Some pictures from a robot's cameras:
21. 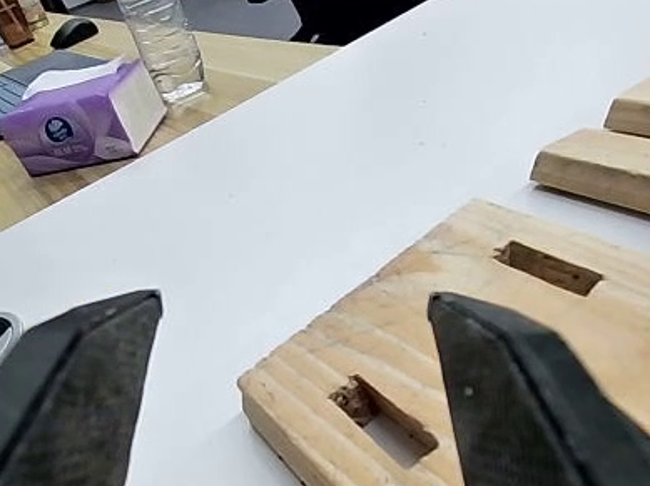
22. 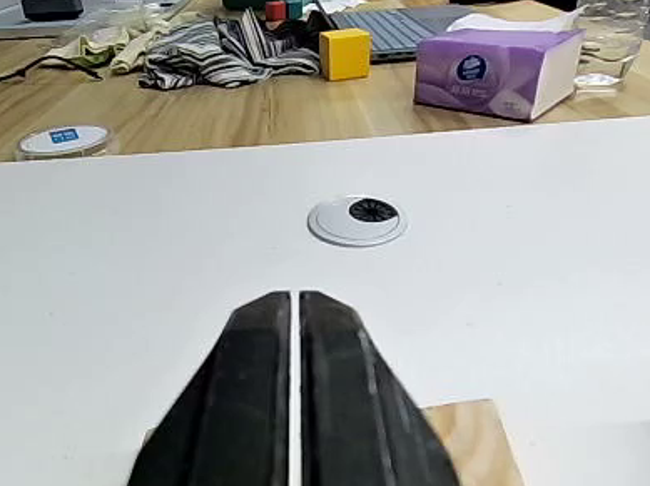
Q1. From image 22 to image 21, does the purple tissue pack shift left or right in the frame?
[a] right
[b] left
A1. [b]

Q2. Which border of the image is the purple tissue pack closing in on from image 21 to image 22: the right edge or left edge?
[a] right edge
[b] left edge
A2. [a]

